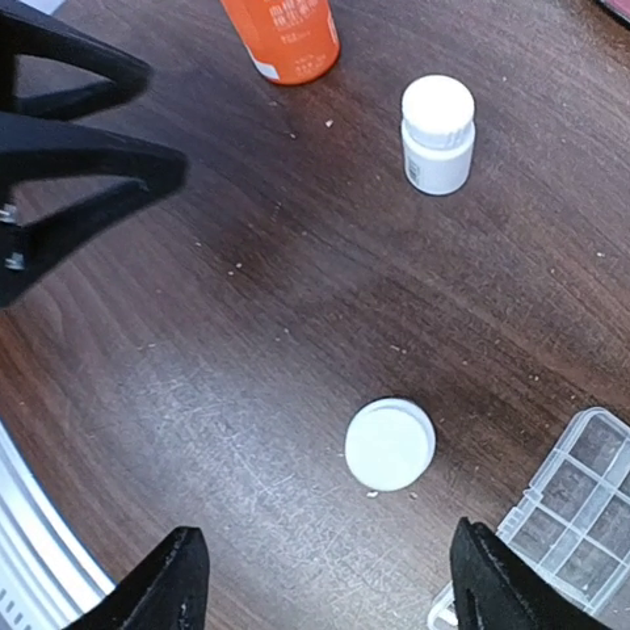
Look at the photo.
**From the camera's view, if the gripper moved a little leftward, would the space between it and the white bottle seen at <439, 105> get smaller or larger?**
Larger.

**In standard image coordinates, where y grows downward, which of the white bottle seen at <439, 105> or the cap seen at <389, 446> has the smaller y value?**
The white bottle.

